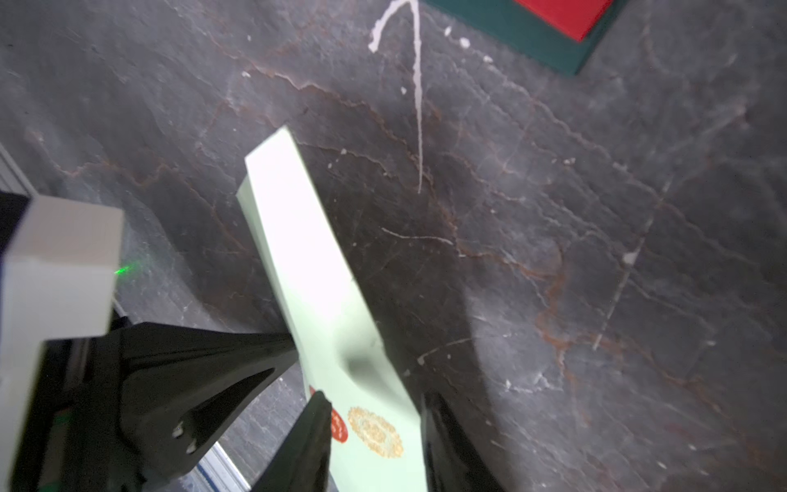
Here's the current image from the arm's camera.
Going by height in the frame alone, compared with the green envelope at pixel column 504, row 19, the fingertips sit lower.
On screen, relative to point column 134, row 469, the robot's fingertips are higher.
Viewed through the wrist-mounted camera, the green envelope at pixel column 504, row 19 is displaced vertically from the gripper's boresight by 10.9 centimeters up.
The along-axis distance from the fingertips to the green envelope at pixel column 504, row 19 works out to 4.4 centimeters.
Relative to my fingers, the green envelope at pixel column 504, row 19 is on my right.
